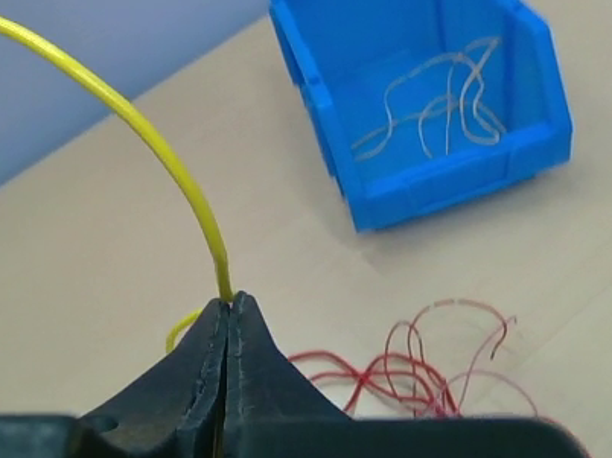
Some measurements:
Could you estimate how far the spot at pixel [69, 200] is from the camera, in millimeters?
579 mm
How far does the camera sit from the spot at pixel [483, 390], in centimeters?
35 cm
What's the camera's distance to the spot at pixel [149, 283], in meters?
0.47 m
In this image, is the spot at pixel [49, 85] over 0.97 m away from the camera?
Nope
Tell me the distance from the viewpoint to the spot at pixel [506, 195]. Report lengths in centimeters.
44 cm
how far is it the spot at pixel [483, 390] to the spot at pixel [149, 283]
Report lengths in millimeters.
261 mm
